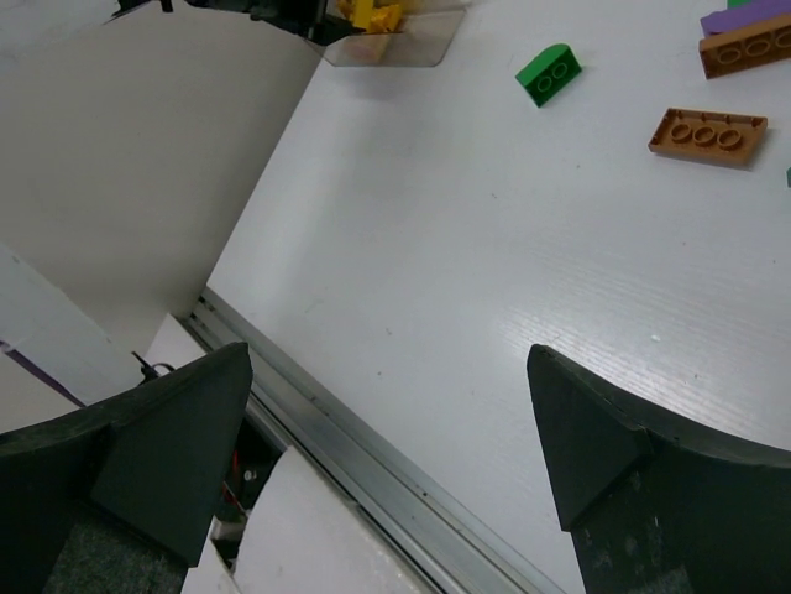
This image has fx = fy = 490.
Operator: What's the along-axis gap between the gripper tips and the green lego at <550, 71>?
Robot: ~13.3 inches
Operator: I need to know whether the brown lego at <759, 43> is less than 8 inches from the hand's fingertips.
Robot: no
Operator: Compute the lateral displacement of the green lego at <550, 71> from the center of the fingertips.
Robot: 5.1 inches to the right
